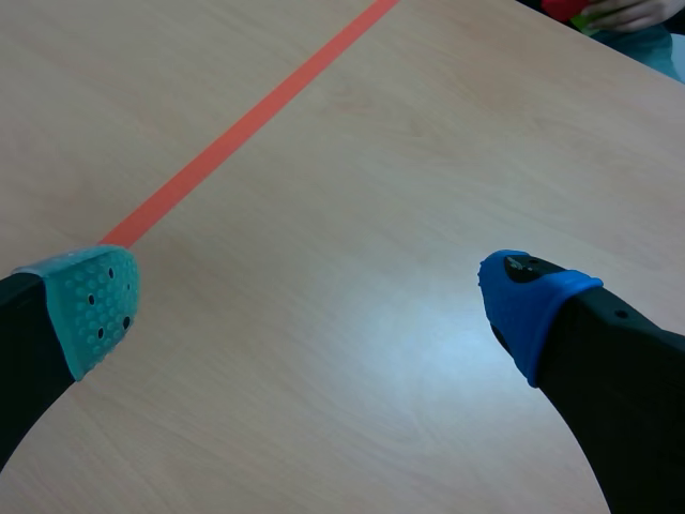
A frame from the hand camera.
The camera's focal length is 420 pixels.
The estimated depth of the surface at (404, 55) from the camera is 45 centimeters.
The distance from the camera to the surface at (118, 393) is 27 centimeters.
The Euclidean distance from the surface at (289, 490) to the wooden table at (321, 139) measures 28 centimeters.
The extra depth of the surface at (604, 102) over the surface at (289, 490) is 21 centimeters.
The distance from the camera to the wooden table at (321, 139) is 38 centimeters.
